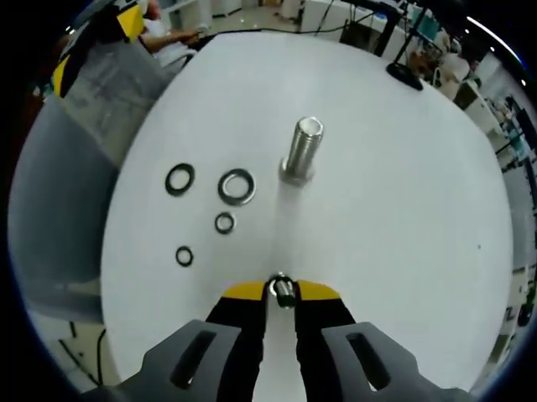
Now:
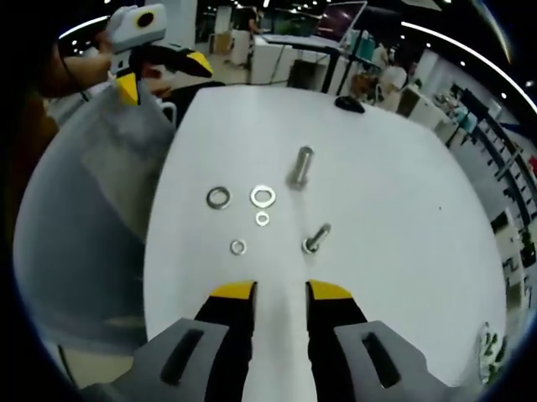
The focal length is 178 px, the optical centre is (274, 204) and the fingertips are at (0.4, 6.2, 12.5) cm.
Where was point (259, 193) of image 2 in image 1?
[234, 182]
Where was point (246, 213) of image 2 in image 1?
[207, 208]
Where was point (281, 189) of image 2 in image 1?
[270, 180]
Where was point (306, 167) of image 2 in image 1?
[309, 153]
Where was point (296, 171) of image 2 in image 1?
[296, 157]
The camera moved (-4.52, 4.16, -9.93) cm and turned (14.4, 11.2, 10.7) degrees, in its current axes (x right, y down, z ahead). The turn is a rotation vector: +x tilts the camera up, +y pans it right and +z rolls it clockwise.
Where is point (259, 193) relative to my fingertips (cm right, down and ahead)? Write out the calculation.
Same point in image 1: (234, 182)
Lens distortion: small
Without the rotation = (234, 182) rotated by (-14.4, -11.2, -10.7) degrees = (196, 239)
Shift in x = 196 − 259 = -63 px
Pixels from centre = 196 − 274 = -78 px
Depth = (focal length × move right − pixels from centre × move ahead) / shift = (178 × (-4.52) − (-78) × (-9.93)) / (-63) = (-804.56 − 774.54) / (-63) = -1579.1 / (-63) = 25.1 cm
Right of the camera = (x − centre x) × depth / focal length = (259 − 274) × 25.1 / 178 = -2.1 cm
Down from the camera = (y − centre y) × depth / focal length = (193 − 204) × 25.1 / 178 = -1.6 cm
Offset = (right, down, depth) − fingertips = (-2.1, -1.6, 25.1) − (0.4, 6.2, 12.5) = (-2.5, -7.8, 12.6) cm
Between the fingers? no
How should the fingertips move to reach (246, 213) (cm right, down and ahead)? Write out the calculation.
Same point in image 1: (207, 208)
Lens distortion: small
Without the rotation = (207, 208) rotated by (-14.4, -11.2, -10.7) degrees = (166, 275)
Shift in x = 166 − 246 = -80 px
Pixels from centre = 166 − 274 = -108 px
Depth = (focal length × move right − pixels from centre × move ahead) / shift = (178 × (-4.52) − (-108) × (-9.93)) / (-80) = (-804.56 − 1072.44) / (-80) = -1877 / (-80) = 23.5 cm
Right of the camera = (x − centre x) × depth / focal length = (246 − 274) × 23.5 / 178 = -3.7 cm
Down from the camera = (y − centre y) × depth / focal length = (213 − 204) × 23.5 / 178 = 1.2 cm
Offset = (right, down, depth) − fingertips = (-3.7, 1.2, 23.5) − (0.4, 6.2, 12.5) = (-4.1, -5.0, 11.0) cm
Between the fingers? no
